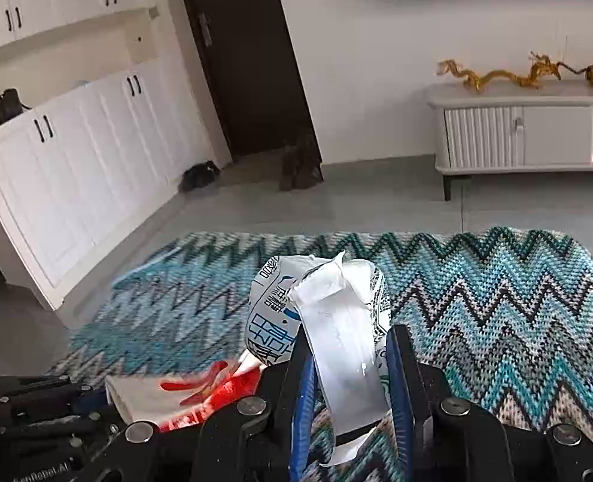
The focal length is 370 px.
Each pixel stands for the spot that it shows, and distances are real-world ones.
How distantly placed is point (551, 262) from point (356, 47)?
142.3cm

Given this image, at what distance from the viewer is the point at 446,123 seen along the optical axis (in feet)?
3.957

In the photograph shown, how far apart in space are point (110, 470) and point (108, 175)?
87.85 inches

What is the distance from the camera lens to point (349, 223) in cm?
145.3

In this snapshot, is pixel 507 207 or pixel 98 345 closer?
pixel 98 345

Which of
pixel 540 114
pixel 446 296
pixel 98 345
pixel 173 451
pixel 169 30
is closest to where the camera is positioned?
pixel 173 451

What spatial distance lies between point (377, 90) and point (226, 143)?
1.518 metres

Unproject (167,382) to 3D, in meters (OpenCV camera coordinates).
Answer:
(-0.087, 0.091, 0.219)

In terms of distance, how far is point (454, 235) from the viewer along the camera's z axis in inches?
15.09

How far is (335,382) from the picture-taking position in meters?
0.109

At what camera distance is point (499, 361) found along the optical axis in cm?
23.9

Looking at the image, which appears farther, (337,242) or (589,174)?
(589,174)

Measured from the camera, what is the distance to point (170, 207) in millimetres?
2300

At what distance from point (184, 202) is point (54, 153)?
92.2 centimetres

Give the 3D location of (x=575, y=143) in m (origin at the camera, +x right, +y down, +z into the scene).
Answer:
(1.002, -0.365, 1.027)

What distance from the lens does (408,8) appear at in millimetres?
1237

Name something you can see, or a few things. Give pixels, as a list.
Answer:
- crushed clear plastic cup [346,349]

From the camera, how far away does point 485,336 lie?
26.7 cm
